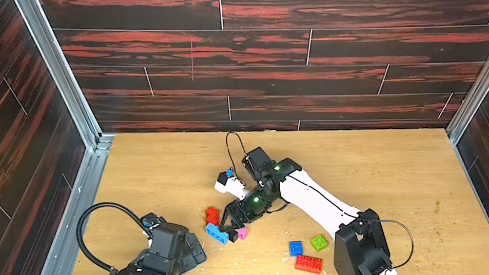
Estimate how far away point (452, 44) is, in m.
0.98
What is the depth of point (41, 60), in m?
0.99
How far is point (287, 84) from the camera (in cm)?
110.2
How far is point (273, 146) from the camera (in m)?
1.21
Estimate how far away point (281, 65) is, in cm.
103.6
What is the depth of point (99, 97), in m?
1.14
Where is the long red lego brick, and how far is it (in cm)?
(307, 263), 93.1 cm
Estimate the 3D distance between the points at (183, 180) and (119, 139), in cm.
29.7
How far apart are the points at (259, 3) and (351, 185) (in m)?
0.56
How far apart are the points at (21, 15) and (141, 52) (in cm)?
28.0
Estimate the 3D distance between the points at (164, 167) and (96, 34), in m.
0.41
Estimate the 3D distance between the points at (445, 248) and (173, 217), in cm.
72.5
